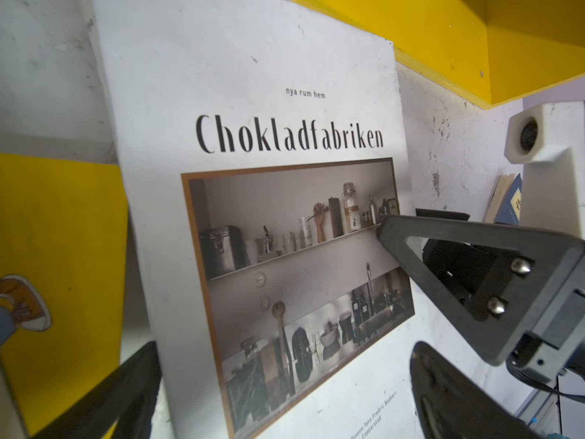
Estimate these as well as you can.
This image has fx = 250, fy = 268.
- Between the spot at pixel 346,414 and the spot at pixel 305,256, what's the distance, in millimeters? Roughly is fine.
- approx. 93 mm
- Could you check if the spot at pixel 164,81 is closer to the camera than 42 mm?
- nope
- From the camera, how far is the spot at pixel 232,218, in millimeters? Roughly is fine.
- approx. 105 mm
